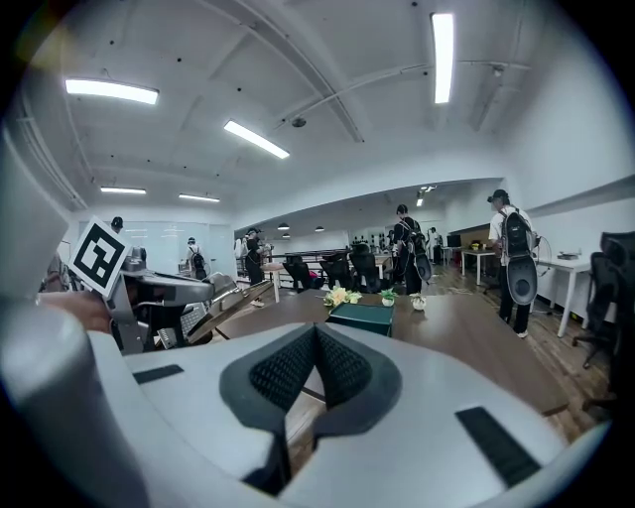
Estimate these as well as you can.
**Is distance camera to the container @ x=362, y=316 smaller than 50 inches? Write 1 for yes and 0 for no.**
1

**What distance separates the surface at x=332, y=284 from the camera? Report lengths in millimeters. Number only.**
2514

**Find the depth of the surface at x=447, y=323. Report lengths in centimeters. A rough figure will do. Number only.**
45

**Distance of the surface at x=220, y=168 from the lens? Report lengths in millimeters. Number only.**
3466

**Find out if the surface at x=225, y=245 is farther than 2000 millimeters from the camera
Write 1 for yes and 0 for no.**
1

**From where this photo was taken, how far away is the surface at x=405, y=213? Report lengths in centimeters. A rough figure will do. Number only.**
235

